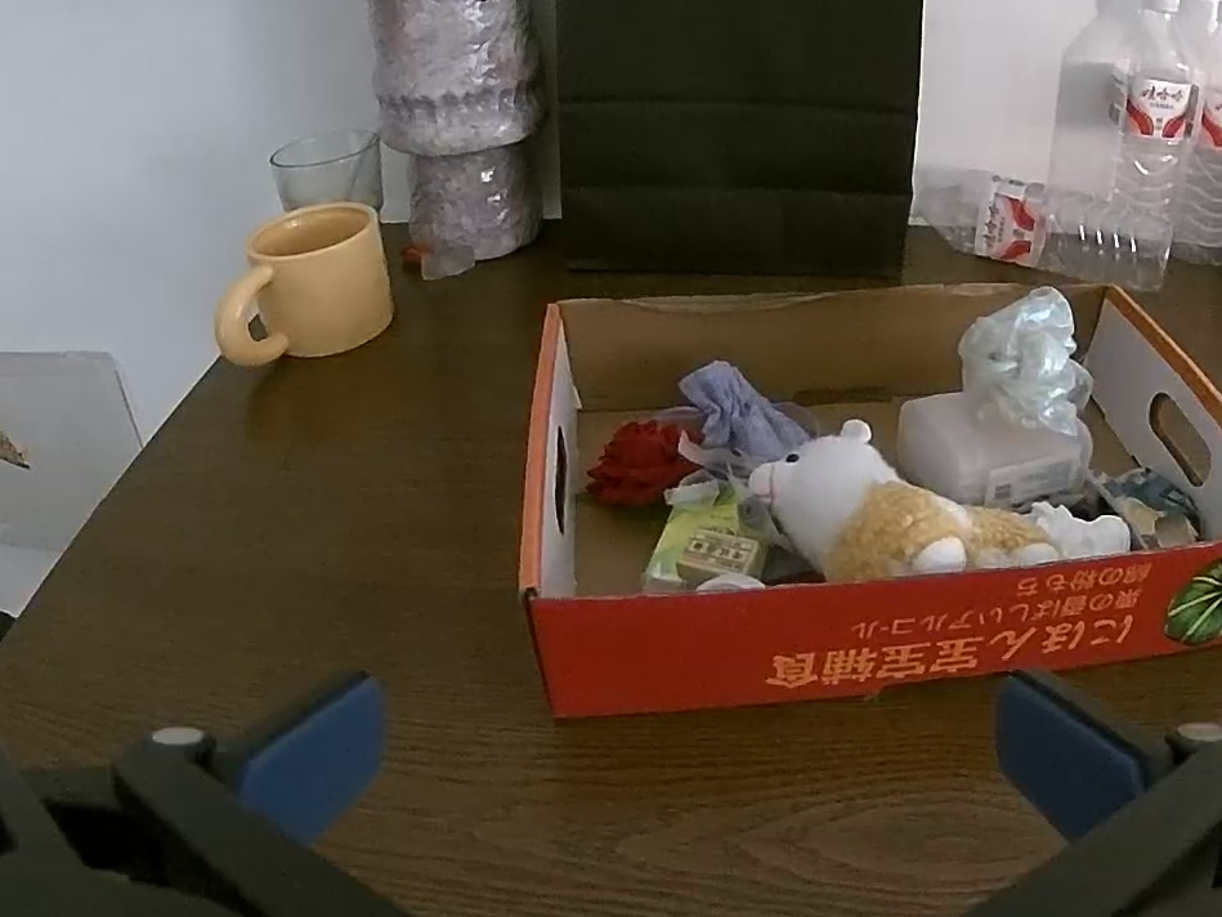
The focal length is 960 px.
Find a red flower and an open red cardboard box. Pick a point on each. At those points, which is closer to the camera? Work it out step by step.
Red flower: at (632, 461), depth ≈ 46.3 cm
Open red cardboard box: at (907, 648), depth ≈ 36.3 cm
Depths: 36.3 < 46.3
Closer: open red cardboard box
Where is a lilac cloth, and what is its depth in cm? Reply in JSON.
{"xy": [739, 410], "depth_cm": 50.3}
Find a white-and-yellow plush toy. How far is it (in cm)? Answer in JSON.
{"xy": [887, 513], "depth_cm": 36.5}
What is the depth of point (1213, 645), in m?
0.390
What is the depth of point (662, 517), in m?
0.475
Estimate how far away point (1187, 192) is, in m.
0.710
